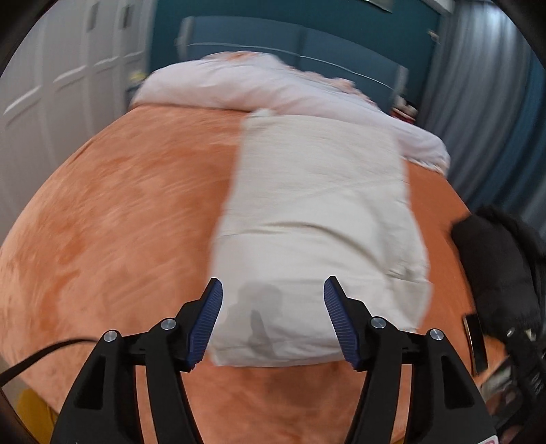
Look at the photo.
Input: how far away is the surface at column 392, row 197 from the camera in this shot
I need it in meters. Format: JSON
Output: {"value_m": 0.215}
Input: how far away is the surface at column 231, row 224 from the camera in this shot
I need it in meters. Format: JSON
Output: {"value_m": 0.228}
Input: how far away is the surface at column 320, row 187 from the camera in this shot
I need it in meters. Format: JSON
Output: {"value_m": 0.223}
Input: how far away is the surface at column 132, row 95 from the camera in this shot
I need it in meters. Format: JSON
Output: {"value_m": 1.204}
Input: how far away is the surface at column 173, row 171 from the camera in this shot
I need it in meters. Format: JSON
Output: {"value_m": 0.445}
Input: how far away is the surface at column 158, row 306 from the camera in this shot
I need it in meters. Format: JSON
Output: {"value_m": 0.241}
